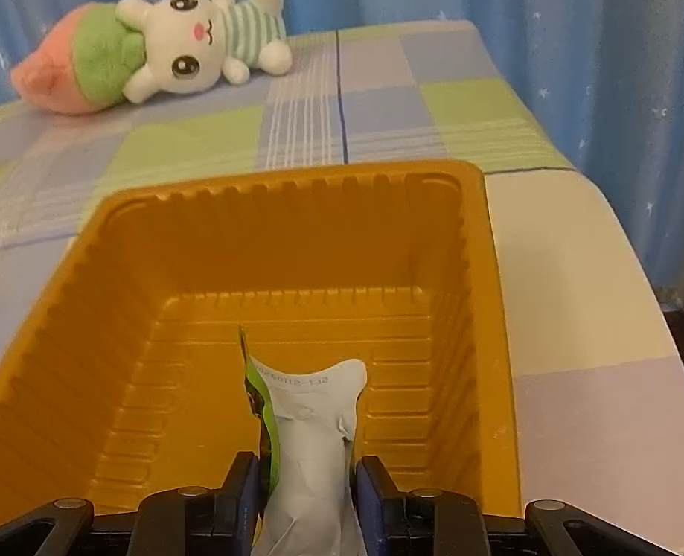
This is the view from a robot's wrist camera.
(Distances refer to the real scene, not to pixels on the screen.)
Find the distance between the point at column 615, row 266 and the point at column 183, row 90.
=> about 47.2 centimetres
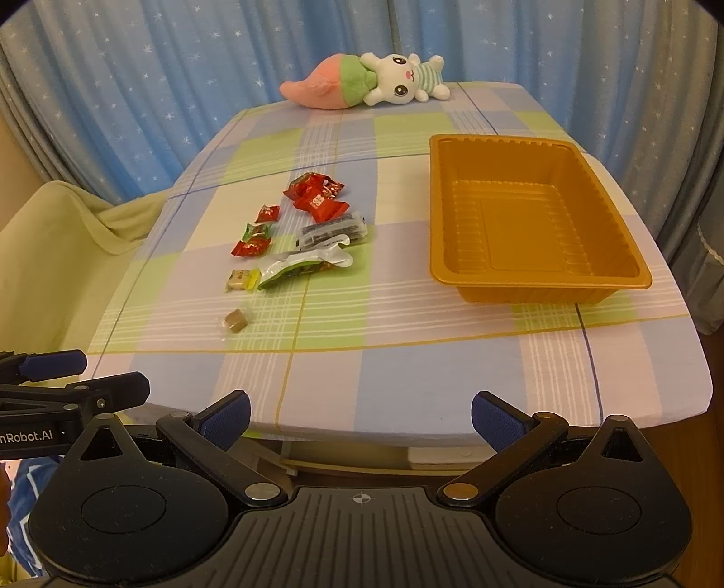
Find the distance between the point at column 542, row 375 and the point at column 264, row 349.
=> about 27.1 centimetres
